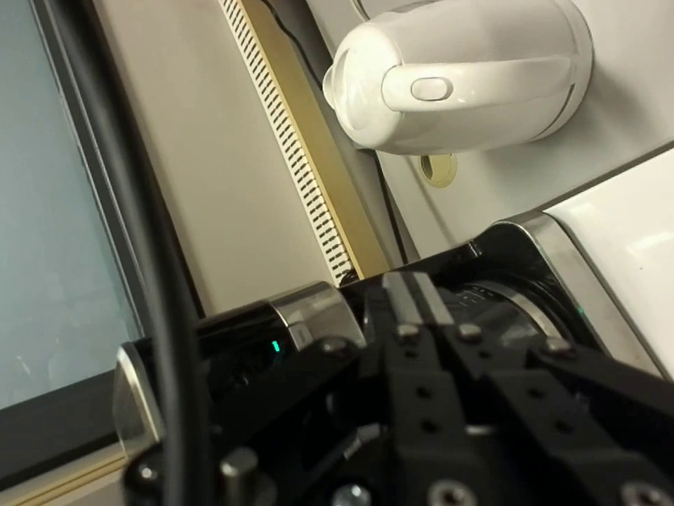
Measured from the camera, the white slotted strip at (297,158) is 732 millimeters away.
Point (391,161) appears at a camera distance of 775 millimeters.
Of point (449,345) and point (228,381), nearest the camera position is point (449,345).
